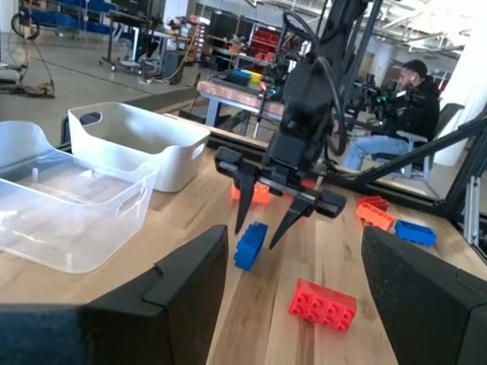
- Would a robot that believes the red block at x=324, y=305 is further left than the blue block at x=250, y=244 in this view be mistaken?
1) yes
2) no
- 1)
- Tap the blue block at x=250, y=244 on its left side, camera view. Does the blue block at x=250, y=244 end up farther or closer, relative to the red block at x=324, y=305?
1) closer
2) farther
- 1)
